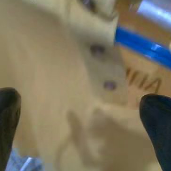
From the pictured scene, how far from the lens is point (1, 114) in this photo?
0.233 feet

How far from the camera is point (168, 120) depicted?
0.079 metres

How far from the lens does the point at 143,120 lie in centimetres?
10.1

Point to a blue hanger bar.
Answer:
[148, 49]

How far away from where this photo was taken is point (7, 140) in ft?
0.257

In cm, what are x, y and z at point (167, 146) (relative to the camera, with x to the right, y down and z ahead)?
(3.2, 2.4, 7.9)

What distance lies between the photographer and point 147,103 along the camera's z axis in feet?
0.327

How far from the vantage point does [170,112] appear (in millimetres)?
79

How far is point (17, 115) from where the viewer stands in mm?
92

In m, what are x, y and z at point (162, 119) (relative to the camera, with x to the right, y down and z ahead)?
(0.032, 0.014, 0.083)

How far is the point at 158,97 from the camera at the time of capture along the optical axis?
9.7 cm
